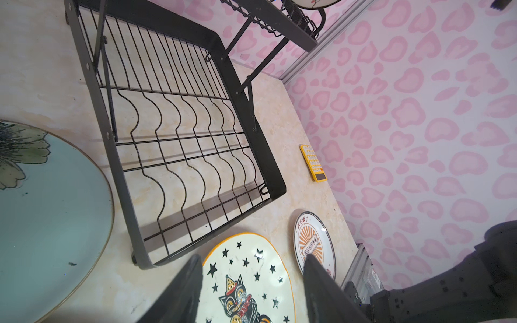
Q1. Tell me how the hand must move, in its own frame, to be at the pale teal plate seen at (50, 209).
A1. 22.6 centimetres left, 4.9 centimetres down, 10.1 centimetres forward

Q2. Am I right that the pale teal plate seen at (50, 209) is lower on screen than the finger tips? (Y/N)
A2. N

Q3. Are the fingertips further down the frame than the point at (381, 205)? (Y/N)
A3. Y

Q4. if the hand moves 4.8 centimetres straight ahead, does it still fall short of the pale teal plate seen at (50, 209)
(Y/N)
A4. Y

